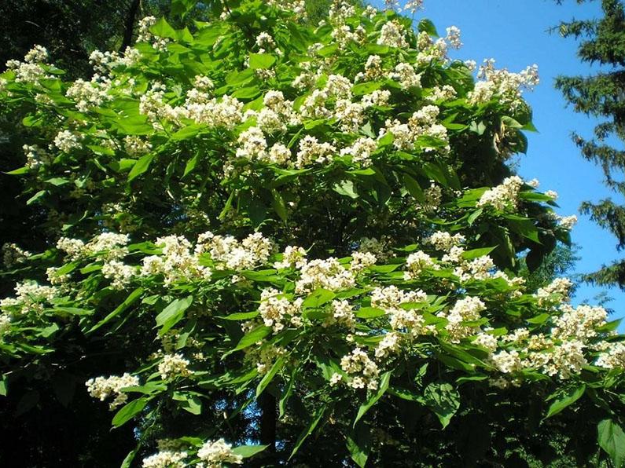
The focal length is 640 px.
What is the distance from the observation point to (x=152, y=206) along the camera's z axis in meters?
5.03

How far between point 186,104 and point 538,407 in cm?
280

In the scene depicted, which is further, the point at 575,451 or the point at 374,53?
the point at 374,53

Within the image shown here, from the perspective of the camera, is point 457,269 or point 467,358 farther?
point 457,269

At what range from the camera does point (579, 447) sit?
3.14 metres

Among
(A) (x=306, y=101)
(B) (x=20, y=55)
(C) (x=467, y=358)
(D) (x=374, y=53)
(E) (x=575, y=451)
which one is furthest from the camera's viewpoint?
(B) (x=20, y=55)

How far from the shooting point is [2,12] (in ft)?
29.2

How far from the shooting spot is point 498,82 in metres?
4.76

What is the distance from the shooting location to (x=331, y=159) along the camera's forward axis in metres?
3.65

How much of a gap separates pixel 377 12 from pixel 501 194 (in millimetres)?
2416

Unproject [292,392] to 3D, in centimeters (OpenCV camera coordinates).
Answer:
(-10, 84, 342)

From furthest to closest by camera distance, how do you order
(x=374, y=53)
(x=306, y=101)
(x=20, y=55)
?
(x=20, y=55) > (x=374, y=53) > (x=306, y=101)

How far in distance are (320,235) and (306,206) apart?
667 mm

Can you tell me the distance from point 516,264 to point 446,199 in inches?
28.7

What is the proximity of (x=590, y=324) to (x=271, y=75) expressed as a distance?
2554 millimetres

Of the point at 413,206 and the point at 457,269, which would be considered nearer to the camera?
the point at 457,269

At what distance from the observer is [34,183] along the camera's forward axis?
462cm

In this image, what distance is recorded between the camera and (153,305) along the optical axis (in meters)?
3.43

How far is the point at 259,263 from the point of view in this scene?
347 cm

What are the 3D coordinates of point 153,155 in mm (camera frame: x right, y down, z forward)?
(-931, -463, 3776)

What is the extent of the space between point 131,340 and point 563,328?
116 inches

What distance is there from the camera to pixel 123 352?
4493 mm

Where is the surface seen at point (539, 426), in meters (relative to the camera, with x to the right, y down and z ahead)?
(1.25, 1.06, 3.53)
